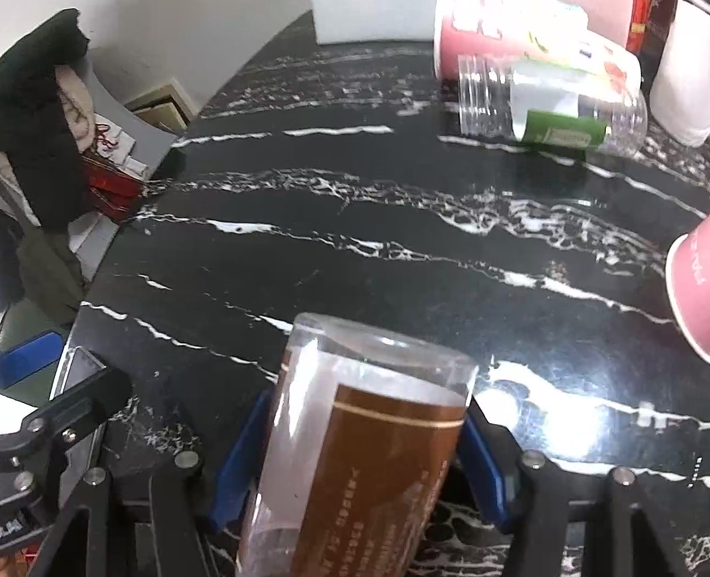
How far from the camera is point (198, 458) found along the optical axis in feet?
0.241

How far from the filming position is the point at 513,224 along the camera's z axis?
0.569 ft

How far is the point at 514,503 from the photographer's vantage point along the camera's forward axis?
0.062 meters

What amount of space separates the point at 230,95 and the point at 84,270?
60.7 cm

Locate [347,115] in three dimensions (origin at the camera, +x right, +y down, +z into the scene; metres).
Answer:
(-0.007, -0.142, 0.249)

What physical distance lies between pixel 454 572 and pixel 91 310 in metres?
0.323

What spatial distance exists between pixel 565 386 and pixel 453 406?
87 mm

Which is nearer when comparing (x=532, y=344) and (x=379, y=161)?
(x=532, y=344)

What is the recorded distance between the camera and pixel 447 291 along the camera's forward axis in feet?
0.543

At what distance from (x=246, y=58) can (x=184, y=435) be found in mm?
752

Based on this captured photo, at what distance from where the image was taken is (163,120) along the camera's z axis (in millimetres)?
786

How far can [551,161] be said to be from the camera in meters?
0.187

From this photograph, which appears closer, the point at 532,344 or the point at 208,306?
the point at 532,344

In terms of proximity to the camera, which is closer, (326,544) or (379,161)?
(326,544)

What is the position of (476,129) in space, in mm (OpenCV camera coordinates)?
(81, -108, 198)

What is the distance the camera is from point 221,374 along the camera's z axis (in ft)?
0.570

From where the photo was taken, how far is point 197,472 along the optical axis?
0.069 metres

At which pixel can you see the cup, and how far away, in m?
(355, 472), 0.074 m
